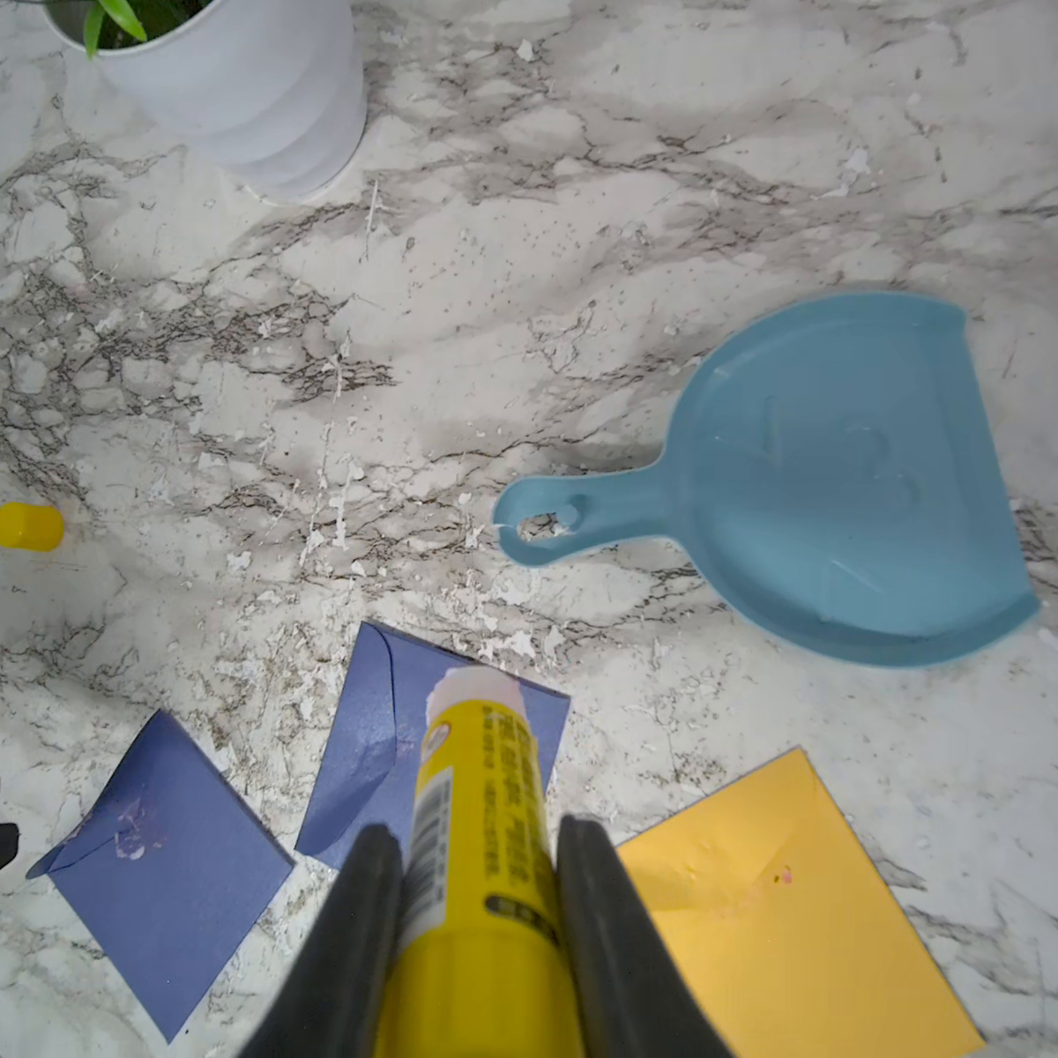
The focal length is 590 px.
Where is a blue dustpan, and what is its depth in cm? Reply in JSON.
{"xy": [822, 482], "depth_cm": 25.9}
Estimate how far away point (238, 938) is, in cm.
30.0
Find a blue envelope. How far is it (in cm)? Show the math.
Position in the image: (169, 868)
Edge pixels: (99, 796), (234, 952)
Size in pixels = sqrt((234 - 99)**2 + (952 - 796)**2) = 206 px
True size ~ 11.1 cm
Depth = focal length * true size / size in pixels = 590 * 11.1 / 206 = 31.8 cm
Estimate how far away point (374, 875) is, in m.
0.072
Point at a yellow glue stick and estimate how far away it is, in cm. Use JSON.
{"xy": [480, 997], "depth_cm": 5.8}
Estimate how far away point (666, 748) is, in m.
0.262
